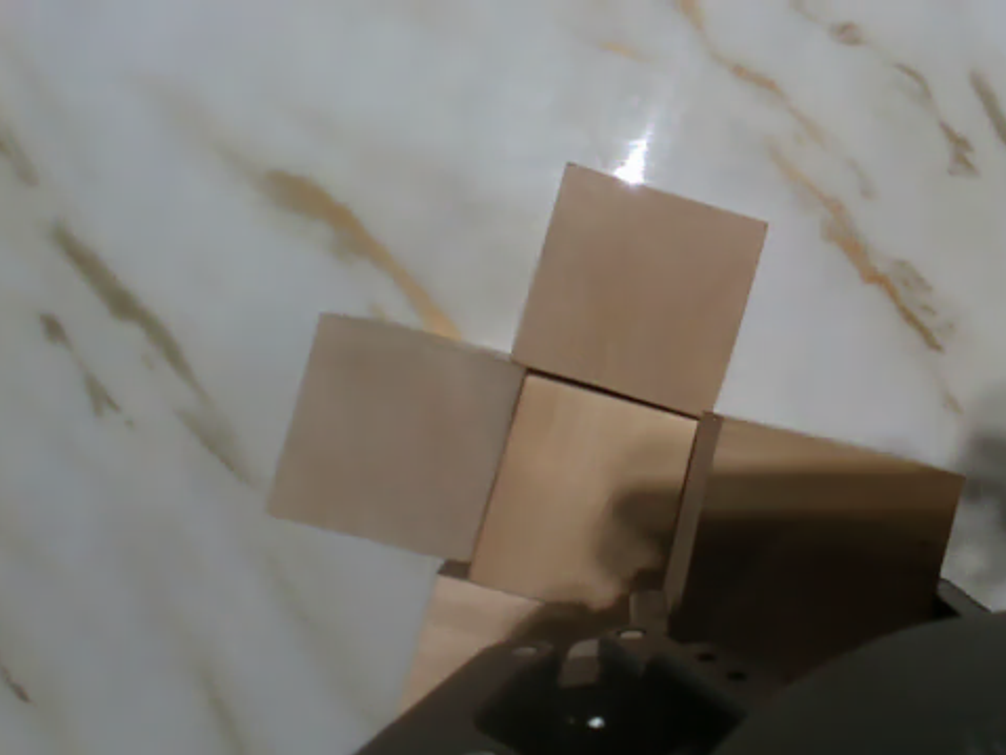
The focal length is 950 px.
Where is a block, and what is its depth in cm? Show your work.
Pixel: (642, 282)
Opposite edges: (540, 263), (740, 322)
Apparent size = √((740 − 540)² + (322 − 263)²) = 209 px
True size ≈ 5.7 cm
Depth = focal length × true size ÷ apparent size = 950 × 5.7 ÷ 209 = 25.9 cm
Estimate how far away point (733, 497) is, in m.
0.189
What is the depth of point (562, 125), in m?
0.319
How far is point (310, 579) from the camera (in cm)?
32.4
